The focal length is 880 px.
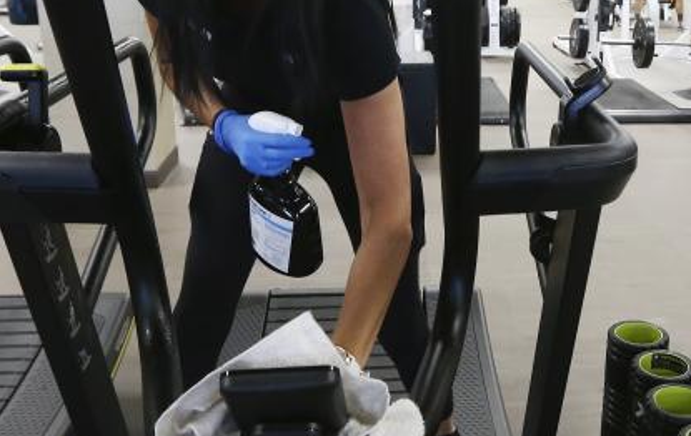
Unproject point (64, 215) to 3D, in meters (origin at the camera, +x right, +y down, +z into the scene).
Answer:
(-0.36, 0.00, 1.23)

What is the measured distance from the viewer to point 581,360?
2.91 meters

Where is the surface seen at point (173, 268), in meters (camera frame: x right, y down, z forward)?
(-0.69, 0.21, 3.77)

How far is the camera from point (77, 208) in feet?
4.03

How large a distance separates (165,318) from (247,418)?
0.34 metres

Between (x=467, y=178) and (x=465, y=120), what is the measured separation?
10 centimetres

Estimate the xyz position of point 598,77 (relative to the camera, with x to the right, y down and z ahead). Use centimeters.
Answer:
(42, -23, 141)

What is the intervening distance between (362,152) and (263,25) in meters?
0.23

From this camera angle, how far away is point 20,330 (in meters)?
2.89

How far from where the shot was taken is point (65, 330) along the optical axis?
5.78 ft

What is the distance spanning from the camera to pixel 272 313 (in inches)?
116

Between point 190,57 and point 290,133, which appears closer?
point 290,133

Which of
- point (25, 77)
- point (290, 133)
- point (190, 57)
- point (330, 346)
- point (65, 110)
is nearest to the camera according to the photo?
point (330, 346)

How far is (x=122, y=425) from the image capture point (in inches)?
91.0

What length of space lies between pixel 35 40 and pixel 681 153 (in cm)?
701

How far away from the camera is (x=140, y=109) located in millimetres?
2604

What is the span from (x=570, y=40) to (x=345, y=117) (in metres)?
7.85

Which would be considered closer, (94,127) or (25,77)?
(94,127)

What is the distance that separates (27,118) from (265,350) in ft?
3.00

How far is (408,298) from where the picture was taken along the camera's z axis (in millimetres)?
1717

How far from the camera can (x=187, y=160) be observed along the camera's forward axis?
18.7 feet

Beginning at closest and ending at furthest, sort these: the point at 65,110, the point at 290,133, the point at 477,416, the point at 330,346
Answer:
the point at 330,346, the point at 290,133, the point at 477,416, the point at 65,110

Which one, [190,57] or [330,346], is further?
[190,57]
